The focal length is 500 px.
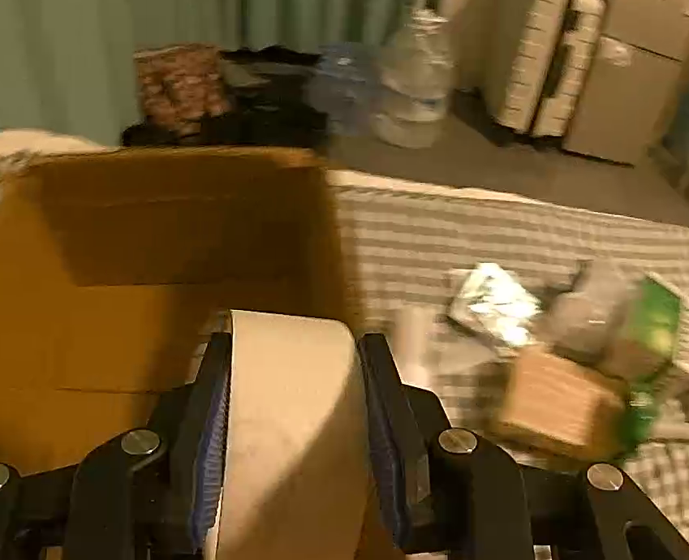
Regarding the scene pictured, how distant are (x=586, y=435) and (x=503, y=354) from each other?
0.344 feet

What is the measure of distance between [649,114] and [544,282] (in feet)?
5.277

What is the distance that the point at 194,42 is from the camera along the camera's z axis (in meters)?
1.543

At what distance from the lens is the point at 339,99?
1538mm

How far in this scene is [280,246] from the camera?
1.232 ft

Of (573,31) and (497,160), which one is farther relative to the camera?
(497,160)

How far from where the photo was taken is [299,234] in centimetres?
36.1

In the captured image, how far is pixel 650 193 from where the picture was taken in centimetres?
169.1

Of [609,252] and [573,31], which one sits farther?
[573,31]

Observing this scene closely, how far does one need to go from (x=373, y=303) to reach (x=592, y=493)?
0.360 metres

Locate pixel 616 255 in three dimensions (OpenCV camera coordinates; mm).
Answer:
(308, -19, 503)

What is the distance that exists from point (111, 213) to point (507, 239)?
1.216 feet

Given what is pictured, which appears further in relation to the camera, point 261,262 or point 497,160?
point 497,160

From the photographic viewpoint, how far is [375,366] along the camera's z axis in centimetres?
11.0

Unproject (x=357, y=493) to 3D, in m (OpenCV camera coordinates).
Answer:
(0.004, 0.047, 0.102)

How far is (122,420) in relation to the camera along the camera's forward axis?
32.7 cm

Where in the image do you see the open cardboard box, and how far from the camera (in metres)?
(120,283), 0.388 metres

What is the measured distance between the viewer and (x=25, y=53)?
681mm
